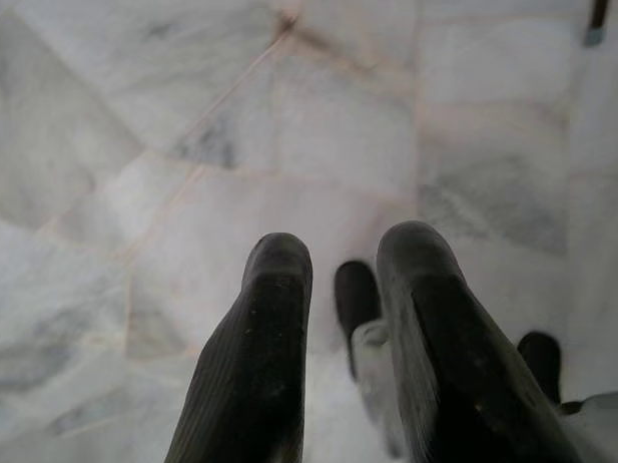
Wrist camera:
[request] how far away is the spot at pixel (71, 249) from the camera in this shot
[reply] Approx. 68.2 centimetres.
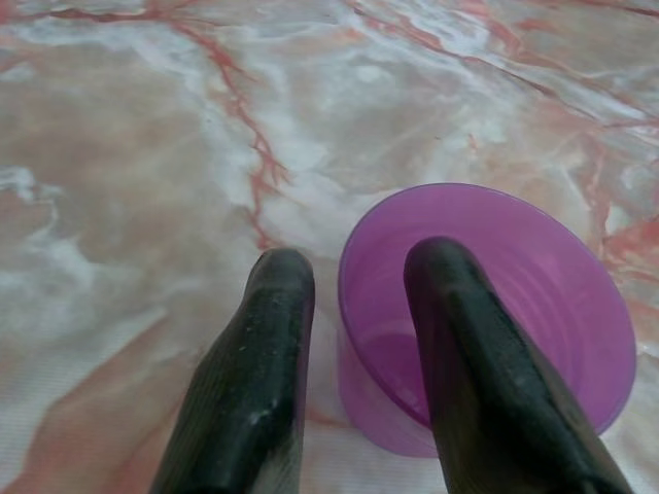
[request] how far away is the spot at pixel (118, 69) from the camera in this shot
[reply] Approx. 28.9 centimetres.
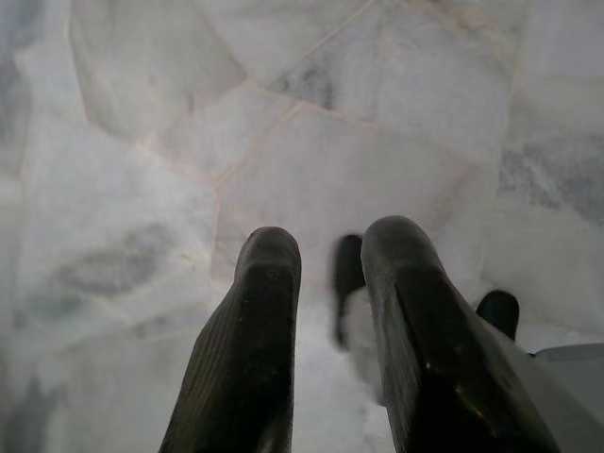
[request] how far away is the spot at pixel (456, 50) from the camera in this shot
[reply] Approx. 65.5 centimetres.
